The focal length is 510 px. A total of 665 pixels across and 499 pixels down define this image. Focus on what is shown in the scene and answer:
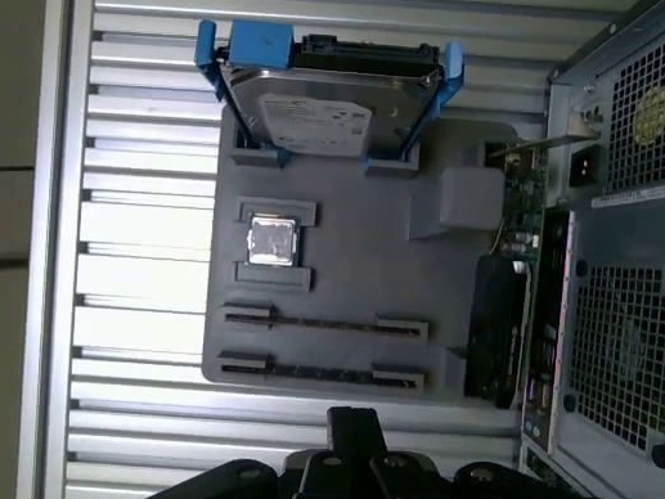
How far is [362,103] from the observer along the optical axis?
254 mm

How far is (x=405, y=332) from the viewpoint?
0.35 m

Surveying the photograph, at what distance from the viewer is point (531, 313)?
300mm

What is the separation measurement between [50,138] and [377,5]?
26.3 cm

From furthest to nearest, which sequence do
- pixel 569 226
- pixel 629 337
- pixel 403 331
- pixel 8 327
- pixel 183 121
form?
pixel 8 327
pixel 183 121
pixel 403 331
pixel 569 226
pixel 629 337

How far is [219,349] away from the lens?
366mm

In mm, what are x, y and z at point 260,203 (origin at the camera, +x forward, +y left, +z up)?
(361, 51, 32)

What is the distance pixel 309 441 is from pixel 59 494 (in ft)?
0.63

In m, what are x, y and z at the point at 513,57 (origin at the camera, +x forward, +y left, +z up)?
(0.385, -0.135, 0.143)

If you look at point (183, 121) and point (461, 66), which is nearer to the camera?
point (461, 66)

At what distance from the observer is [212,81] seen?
24.2 cm

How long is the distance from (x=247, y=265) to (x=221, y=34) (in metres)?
0.17

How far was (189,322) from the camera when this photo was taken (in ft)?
1.23

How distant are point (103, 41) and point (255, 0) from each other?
0.387 feet

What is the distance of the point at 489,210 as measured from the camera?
0.24 m

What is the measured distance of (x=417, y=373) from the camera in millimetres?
358

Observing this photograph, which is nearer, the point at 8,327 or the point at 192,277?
the point at 192,277

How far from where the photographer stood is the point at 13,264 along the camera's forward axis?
3.771 ft

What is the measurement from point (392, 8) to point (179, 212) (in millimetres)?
220

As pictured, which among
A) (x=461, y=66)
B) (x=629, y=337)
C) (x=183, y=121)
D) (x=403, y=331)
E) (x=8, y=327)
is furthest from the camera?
(x=8, y=327)

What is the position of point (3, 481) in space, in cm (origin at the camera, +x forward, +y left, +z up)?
(114.6, 77.8, -54.8)

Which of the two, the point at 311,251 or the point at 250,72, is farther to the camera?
the point at 311,251

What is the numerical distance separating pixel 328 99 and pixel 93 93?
0.730 feet
